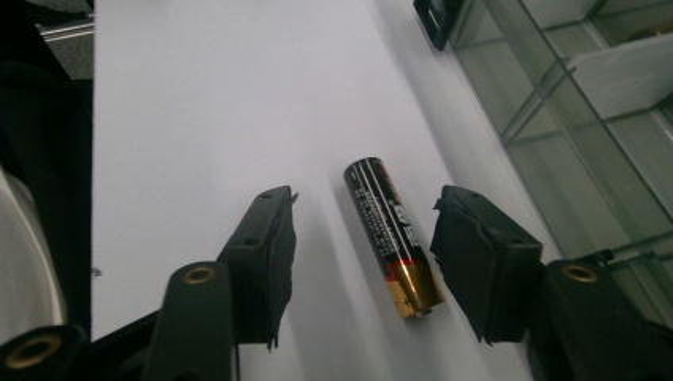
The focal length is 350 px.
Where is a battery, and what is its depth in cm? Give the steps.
Position in the image: (392, 238)
Edge pixels: (360, 159), (425, 315)
Size in pixels = √((425 − 360)² + (315 − 159)²) = 169 px
Physical size ≈ 5.0 cm
Depth = focal length × physical size ÷ size in pixels = 350 × 5.0 ÷ 169 = 10.4 cm
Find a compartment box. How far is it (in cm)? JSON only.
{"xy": [572, 135], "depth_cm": 8.9}
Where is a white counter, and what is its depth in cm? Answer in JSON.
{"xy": [207, 119], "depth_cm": 13.4}
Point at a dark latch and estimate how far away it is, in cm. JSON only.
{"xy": [435, 18], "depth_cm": 13.3}
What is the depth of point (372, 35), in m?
0.150
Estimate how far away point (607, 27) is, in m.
0.141
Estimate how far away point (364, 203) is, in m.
0.107
